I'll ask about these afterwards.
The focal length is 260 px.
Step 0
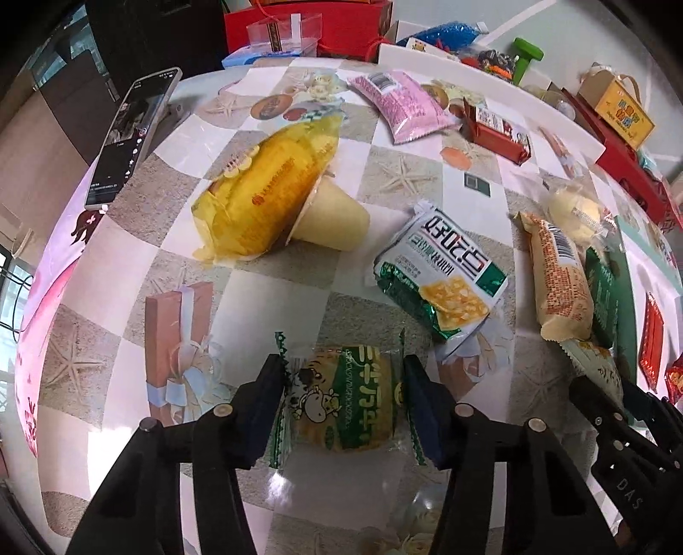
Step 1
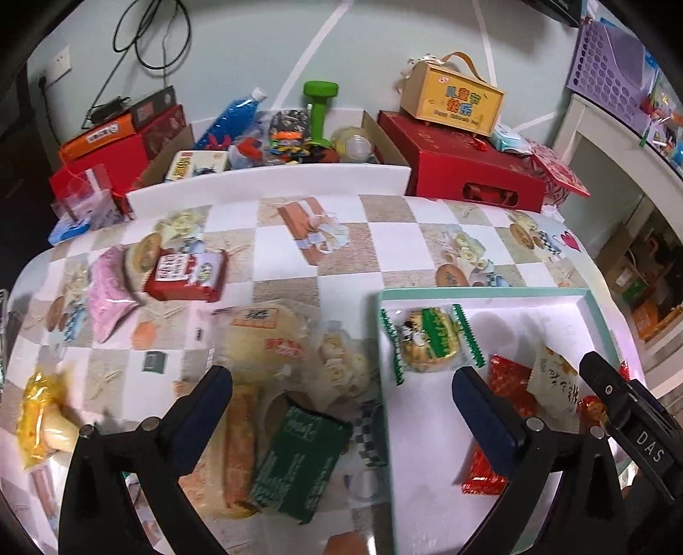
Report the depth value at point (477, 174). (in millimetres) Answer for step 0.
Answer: The distance from the camera to point (477, 174) comes out to 185 mm.
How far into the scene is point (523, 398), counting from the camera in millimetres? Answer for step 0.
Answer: From where the picture was taken, point (523, 398) is about 126 mm away.
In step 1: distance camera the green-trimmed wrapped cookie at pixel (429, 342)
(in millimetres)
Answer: Looking through the camera, the green-trimmed wrapped cookie at pixel (429, 342) is about 188 mm away.
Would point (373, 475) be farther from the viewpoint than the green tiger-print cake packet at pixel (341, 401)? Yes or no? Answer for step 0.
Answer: yes
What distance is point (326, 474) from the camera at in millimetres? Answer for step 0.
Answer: The camera is separated from point (326, 474) by 112 mm.
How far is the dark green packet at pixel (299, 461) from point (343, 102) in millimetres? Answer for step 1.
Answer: From the dark green packet at pixel (299, 461) to point (343, 102) it is 626 mm.
